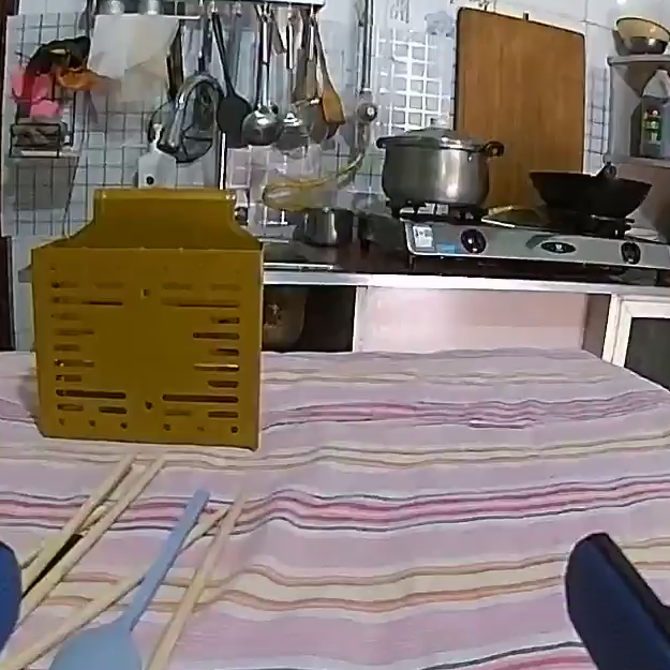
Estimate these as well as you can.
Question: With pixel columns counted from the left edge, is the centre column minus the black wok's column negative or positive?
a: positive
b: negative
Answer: b

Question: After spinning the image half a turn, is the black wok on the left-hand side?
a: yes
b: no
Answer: a

